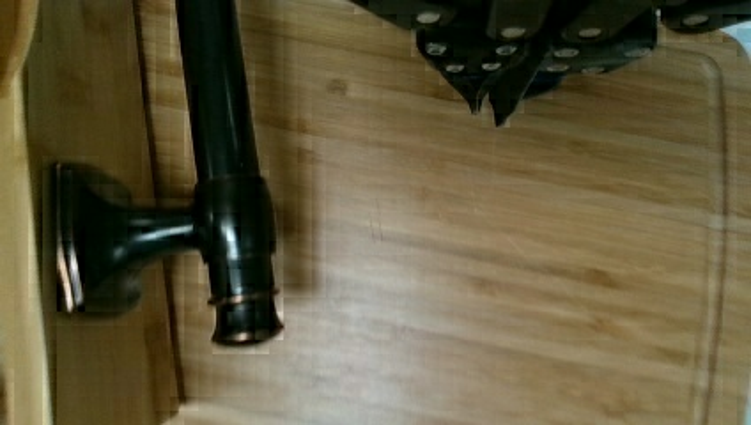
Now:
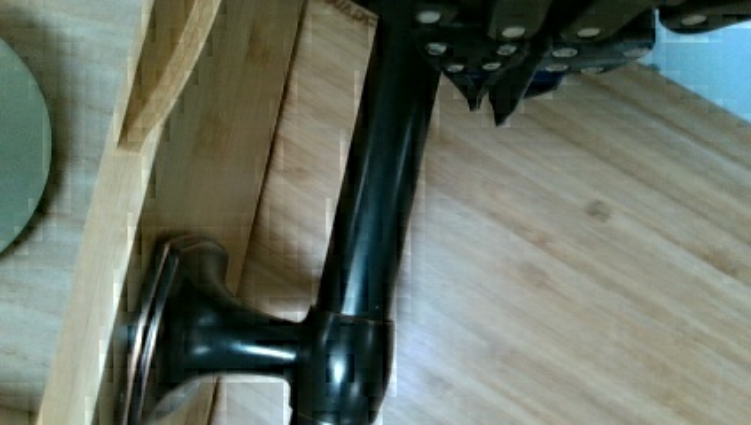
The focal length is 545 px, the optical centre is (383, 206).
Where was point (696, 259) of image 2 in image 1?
[424, 97]
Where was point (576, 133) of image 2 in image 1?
[300, 33]
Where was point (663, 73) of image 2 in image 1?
out of view
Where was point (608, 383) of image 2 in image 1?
[389, 216]
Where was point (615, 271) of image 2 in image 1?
[366, 129]
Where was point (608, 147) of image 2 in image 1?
[328, 35]
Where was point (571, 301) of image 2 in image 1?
[340, 165]
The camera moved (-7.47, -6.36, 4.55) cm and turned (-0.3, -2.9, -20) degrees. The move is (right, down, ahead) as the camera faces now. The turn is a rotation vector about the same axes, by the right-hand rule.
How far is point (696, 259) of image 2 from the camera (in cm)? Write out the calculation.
In image 1: (424, 97)
Lens distortion: small
Without the rotation = (424, 97) rotated by (0.3, 2.9, 20) degrees = (487, 119)
Parallax in x = 487 - 696 = -209 px
Pixels from centre = 487 - 383 = 104 px
Depth = (focal length * move right - pixels from centre * move ahead) / parallax = (545 * (-7.47) - 104 * 4.55) / (-209) = (-4071.15 - 473.2) / (-209) = -4544.35 / (-209) = 21.7 cm
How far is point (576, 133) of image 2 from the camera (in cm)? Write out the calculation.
In image 1: (300, 33)
Lens distortion: small
Without the rotation = (300, 33) rotated by (0.3, 2.9, 20) degrees = (392, 17)
Parallax in x = 392 - 576 = -184 px
Pixels from centre = 392 - 383 = 9 px
Depth = (focal length * move right - pixels from centre * move ahead) / parallax = (545 * (-7.47) - 9 * 4.55) / (-184) = (-4071.15 - 40.95) / (-184) = -4112.1 / (-184) = 22.3 cm
